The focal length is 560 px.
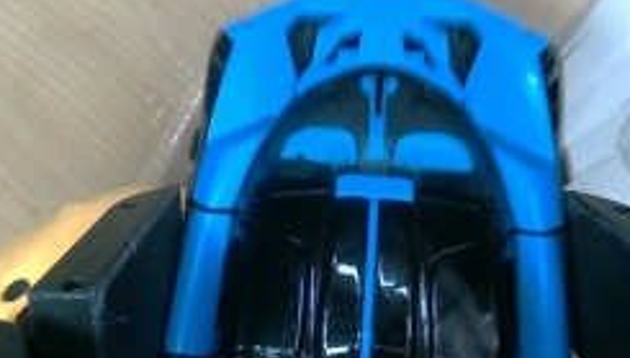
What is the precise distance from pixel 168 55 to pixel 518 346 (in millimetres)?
194

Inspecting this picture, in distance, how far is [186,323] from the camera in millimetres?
81

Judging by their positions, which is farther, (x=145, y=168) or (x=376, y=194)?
(x=145, y=168)

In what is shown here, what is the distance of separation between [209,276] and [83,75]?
178 mm

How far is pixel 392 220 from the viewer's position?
0.086m

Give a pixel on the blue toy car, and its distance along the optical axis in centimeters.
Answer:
(371,227), 8.5 centimeters

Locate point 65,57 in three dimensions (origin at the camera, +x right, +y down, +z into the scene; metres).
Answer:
(-0.104, -0.050, 0.234)

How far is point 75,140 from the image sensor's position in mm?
224

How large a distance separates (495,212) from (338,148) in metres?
0.027

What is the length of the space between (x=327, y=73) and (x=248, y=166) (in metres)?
0.021

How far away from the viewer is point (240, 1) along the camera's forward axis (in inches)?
9.43

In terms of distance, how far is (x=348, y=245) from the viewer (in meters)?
0.085

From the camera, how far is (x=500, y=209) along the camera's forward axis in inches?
3.42

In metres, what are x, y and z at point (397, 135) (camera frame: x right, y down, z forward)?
(0.014, -0.007, 0.093)

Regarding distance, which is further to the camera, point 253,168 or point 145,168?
point 145,168

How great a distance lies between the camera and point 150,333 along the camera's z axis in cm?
7.7

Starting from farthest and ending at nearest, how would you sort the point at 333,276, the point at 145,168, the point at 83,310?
the point at 145,168 → the point at 333,276 → the point at 83,310

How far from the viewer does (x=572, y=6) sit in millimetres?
235
